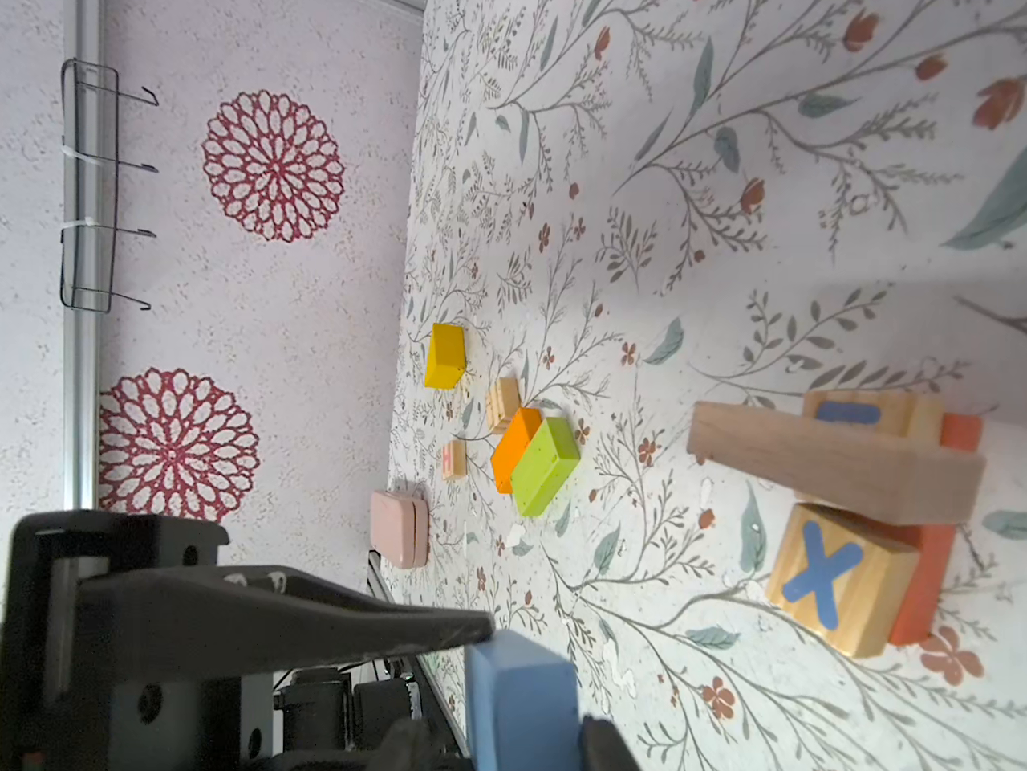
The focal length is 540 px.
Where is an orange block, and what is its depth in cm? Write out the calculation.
Position in the image: (527, 418)
Opposite edges: (496, 486), (530, 408)
Size in pixels = √((530 - 496)² + (486 - 408)²) = 85 px
True size ≈ 6.1 cm
Distance = focal length × true size / size in pixels = 540 × 6.1 / 85 = 38.8 cm
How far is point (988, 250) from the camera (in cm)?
14.2
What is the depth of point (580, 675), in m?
0.30
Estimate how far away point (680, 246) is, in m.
0.25
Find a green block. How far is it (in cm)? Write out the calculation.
Position in the image: (548, 462)
Opposite edges: (519, 510), (570, 426)
Size in pixels = √((570 - 519)² + (510 - 426)²) = 98 px
True size ≈ 6.3 cm
Distance = focal length × true size / size in pixels = 540 × 6.3 / 98 = 34.7 cm
